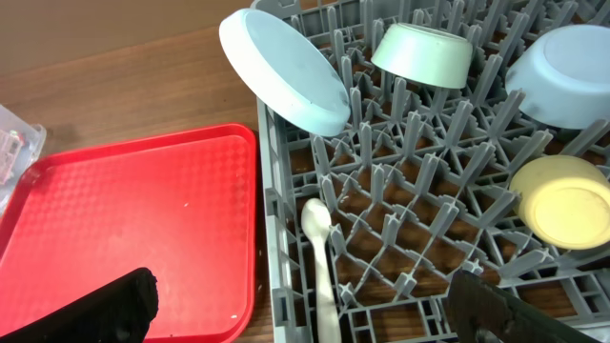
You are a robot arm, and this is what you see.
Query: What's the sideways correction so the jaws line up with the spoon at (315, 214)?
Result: 0.013 m right
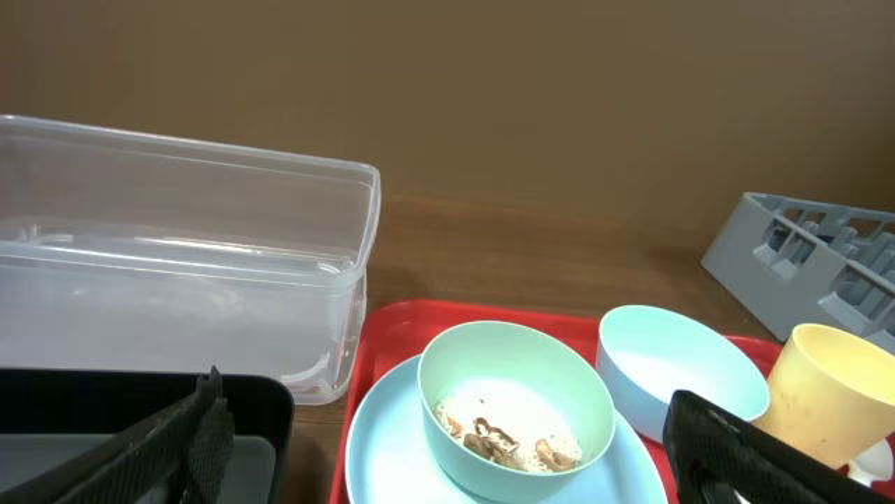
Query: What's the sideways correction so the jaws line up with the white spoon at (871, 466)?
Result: 0.296 m right
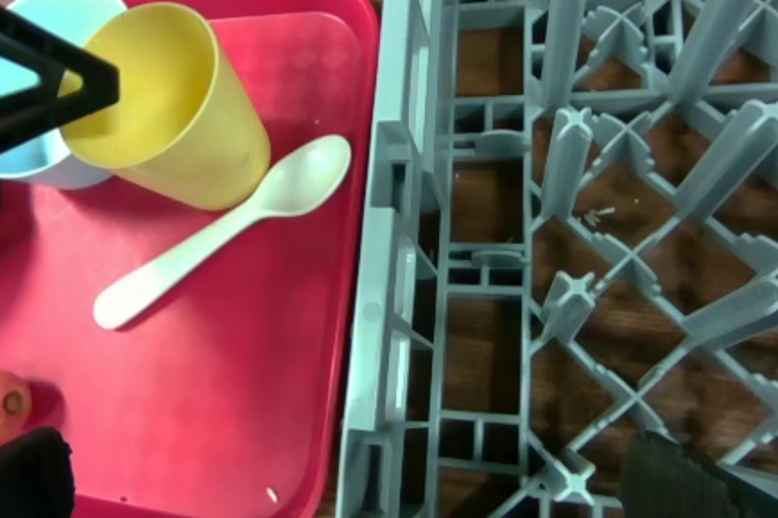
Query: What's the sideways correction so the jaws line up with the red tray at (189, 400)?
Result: 0.077 m left
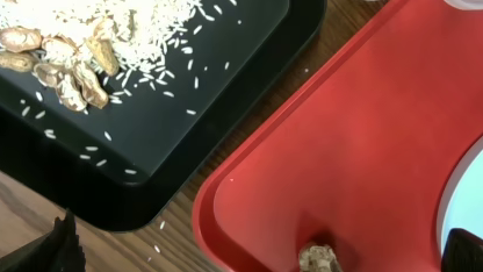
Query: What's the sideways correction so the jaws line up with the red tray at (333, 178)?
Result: 0.051 m right
